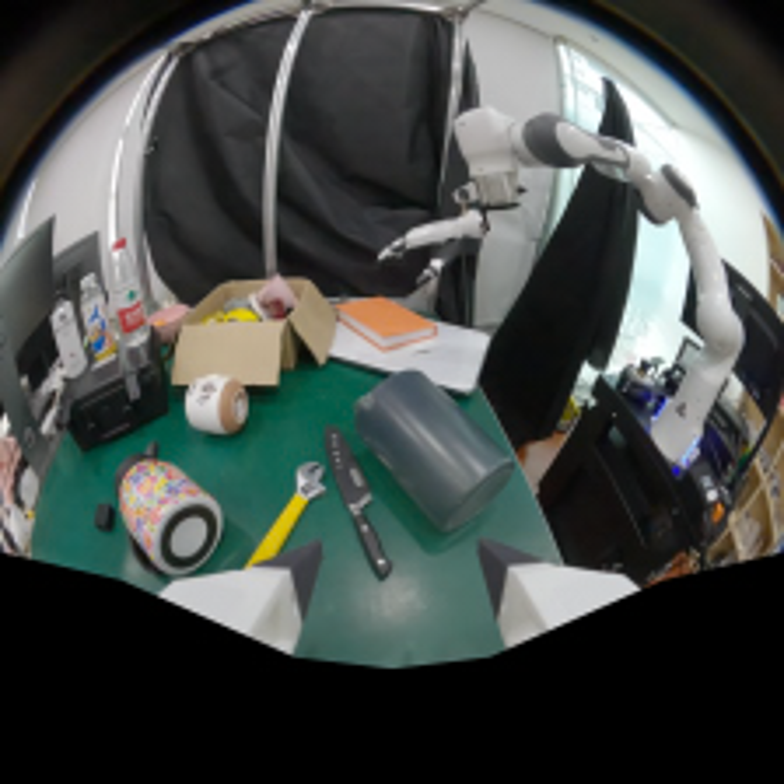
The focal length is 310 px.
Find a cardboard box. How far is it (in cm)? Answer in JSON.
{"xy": [250, 334], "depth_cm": 51.8}
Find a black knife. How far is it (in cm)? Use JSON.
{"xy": [358, 502], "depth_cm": 38.2}
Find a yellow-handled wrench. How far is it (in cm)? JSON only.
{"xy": [288, 516], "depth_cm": 35.2}
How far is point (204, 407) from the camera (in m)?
0.398
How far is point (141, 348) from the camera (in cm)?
43.3
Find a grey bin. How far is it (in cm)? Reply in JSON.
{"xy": [435, 453], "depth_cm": 32.5}
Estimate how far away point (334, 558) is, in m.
0.323
